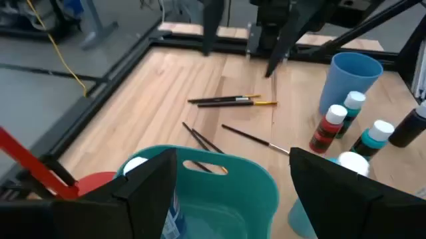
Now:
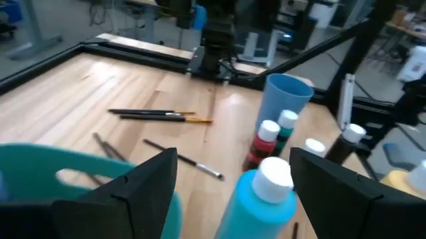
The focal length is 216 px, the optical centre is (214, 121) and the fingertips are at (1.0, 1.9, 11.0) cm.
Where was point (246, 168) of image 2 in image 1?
[314, 146]
